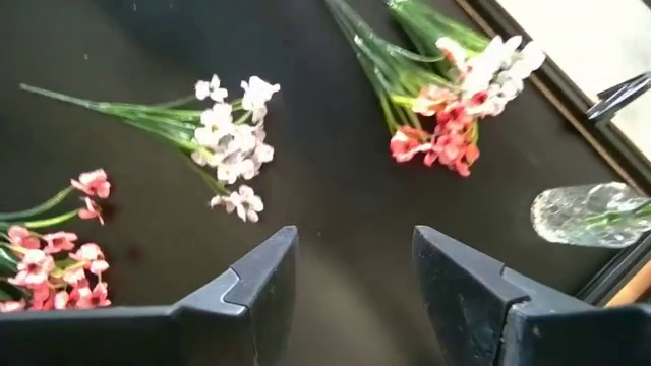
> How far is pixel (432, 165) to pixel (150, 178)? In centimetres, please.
33 cm
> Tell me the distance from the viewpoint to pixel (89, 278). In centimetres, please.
36 cm
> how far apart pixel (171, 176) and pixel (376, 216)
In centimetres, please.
24 cm
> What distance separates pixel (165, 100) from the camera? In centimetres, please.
39 cm
